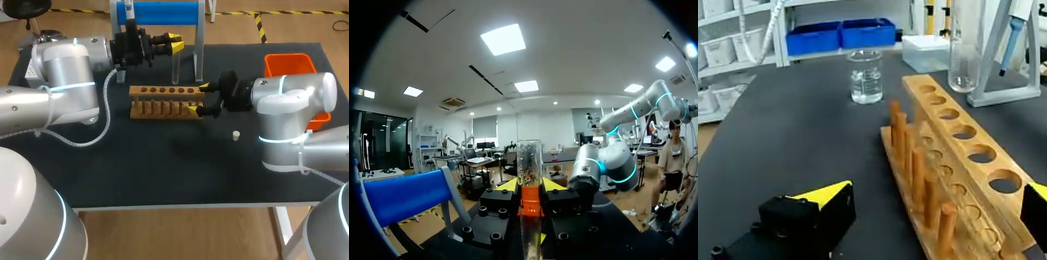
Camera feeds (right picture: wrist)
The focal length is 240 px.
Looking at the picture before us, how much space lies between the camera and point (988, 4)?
7.049ft

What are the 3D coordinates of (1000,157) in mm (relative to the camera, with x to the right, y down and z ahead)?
(86, 20, 146)

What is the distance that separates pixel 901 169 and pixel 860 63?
21.0 centimetres

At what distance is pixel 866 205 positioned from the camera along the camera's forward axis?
23.6 centimetres

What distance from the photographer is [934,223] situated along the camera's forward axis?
0.183 metres

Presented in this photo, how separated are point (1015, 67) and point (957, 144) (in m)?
2.950

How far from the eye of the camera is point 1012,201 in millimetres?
113

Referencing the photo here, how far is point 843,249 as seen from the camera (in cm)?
19.4

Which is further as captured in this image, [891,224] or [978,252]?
[891,224]

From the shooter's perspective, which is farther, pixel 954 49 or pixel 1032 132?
pixel 1032 132

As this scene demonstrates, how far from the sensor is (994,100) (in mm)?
380

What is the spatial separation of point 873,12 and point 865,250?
230.3 centimetres

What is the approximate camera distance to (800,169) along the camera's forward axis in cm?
29.2

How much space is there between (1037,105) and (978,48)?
0.323 m

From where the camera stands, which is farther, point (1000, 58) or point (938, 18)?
point (1000, 58)

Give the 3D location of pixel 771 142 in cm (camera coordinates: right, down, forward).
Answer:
(-15.8, 2.2, 34.7)

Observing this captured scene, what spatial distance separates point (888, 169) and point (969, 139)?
129mm

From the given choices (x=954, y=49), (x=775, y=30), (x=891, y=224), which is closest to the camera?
(x=954, y=49)

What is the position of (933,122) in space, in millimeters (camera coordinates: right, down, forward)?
(51, -7, 197)

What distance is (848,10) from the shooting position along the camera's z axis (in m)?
2.098

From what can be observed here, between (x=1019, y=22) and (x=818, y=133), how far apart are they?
0.332m

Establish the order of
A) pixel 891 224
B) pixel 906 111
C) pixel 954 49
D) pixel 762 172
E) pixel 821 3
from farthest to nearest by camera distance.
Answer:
pixel 821 3, pixel 906 111, pixel 762 172, pixel 891 224, pixel 954 49

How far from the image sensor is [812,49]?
1693mm
